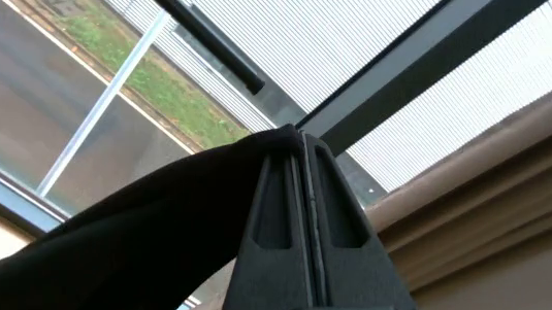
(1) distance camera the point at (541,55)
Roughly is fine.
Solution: 816 mm.
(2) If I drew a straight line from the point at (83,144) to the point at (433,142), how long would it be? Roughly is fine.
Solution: 1149 mm.
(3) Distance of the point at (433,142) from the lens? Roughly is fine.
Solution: 978 mm.
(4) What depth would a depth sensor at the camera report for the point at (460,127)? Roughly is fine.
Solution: 943 mm.
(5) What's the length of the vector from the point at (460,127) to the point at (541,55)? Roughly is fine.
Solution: 245 mm.
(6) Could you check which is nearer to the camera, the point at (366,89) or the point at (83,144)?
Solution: The point at (366,89).
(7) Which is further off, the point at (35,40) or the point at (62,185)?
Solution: The point at (62,185).
